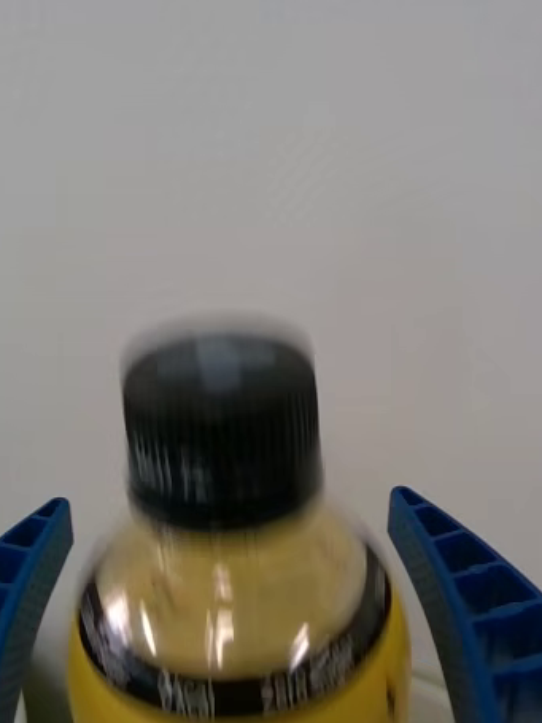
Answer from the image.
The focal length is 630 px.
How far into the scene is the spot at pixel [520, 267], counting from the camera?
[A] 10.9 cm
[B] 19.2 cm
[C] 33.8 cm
B
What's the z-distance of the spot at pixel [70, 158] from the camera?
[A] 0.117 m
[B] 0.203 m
B
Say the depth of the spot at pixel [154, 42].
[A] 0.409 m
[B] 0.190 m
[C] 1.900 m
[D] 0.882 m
B
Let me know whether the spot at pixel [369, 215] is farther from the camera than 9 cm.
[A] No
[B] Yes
B
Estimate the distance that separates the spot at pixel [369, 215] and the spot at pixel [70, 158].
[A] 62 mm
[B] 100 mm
B
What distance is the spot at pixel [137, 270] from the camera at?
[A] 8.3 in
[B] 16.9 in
A
